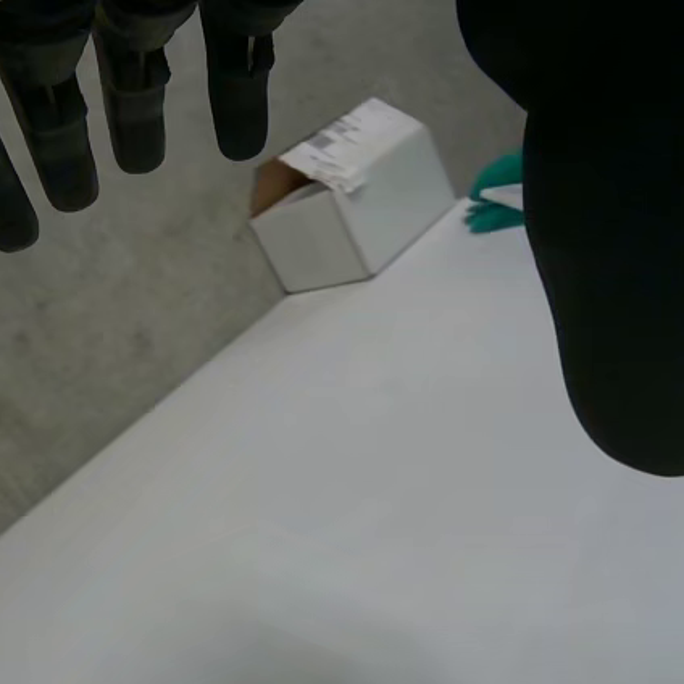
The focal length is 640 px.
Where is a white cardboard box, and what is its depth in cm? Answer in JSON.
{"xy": [352, 194], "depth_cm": 72.0}
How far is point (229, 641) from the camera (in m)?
0.329
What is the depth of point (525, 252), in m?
0.571
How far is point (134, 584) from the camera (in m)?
0.423
